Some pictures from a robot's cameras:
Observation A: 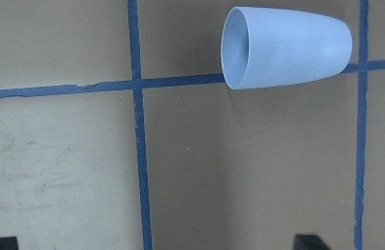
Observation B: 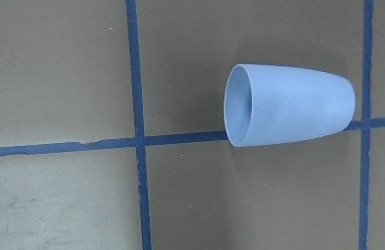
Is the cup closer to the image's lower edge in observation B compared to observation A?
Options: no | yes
yes
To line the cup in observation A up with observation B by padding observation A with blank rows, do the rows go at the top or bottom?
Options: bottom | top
top
